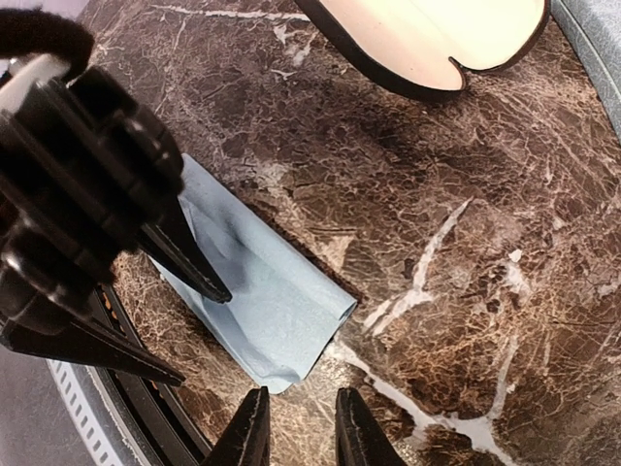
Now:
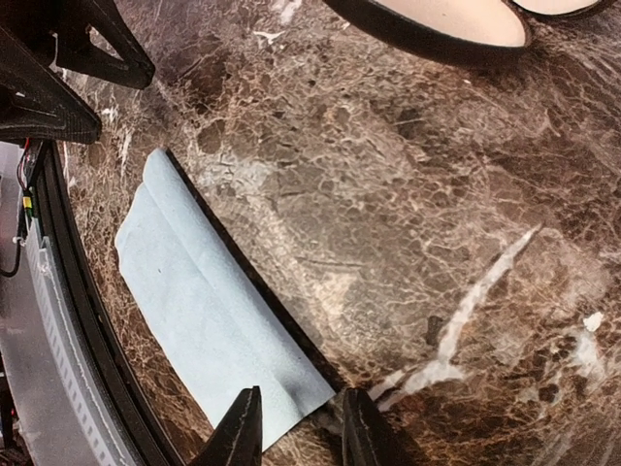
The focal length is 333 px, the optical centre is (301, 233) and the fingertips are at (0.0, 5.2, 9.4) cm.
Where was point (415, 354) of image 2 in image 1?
[398, 287]
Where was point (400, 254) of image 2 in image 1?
[383, 220]
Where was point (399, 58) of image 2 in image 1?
[380, 96]
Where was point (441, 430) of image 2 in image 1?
[422, 342]
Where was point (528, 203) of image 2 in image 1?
[464, 184]
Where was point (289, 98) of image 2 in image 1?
[301, 119]
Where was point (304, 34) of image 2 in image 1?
[312, 75]
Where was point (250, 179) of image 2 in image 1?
[271, 175]
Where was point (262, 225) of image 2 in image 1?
[281, 208]
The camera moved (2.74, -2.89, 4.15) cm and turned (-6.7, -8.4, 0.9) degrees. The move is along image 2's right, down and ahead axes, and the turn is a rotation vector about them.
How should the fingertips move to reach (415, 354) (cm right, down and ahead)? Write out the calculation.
Same point in image 1: (398, 287)
Lens distortion: significant, but it mostly cancels in the depth
With the camera's turn undone = (398, 287) rotated by (6.7, 8.4, -0.9) degrees = (453, 247)
Shift in y = 247 − 354 = -107 px
Pixels from centre = 247 − 233 = 14 px
Depth = (focal length × move down − pixels from centre × move ahead) / shift = (333 × (-2.89) − 14 × 4.15) / (-107) = (-962.37 − 58.1) / (-107) = -1020.47 / (-107) = 9.5 cm
Right of the camera ≈ 3.6 cm
Down from the camera ≈ 3.8 cm
From the fingertips = (right, down, depth) − fingertips = (3.6, 3.8, 9.5) − (0.0, 5.2, 9.4) = (3.6, -1.4, 0.1) cm
Between the fingers? maybe
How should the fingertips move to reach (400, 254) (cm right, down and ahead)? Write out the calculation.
Same point in image 1: (383, 220)
Lens distortion: small
With the camera's turn undone = (383, 220) rotated by (6.7, 8.4, -0.9) degrees = (438, 177)
Shift in y = 177 − 254 = -77 px
Pixels from centre = 177 − 233 = -56 px
Depth = (focal length × move down − pixels from centre × move ahead) / shift = (333 × (-2.89) − (-56) × 4.15) / (-77) = (-962.37 − (-232.4)) / (-77) = -729.97 / (-77) = 9.5 cm
Right of the camera = (x − centre x) × depth / focal length = (400 − 301) × 9.5 / 333 = 2.8 cm
Down from the camera = (y − centre y) × depth / focal length = (254 − 233) × 9.5 / 333 = 0.6 cm
From the fingertips = (right, down, depth) − fingertips = (2.8, 0.6, 9.5) − (0.0, 5.2, 9.4) = (2.8, -4.6, 0.1) cm
Between the fingers? no
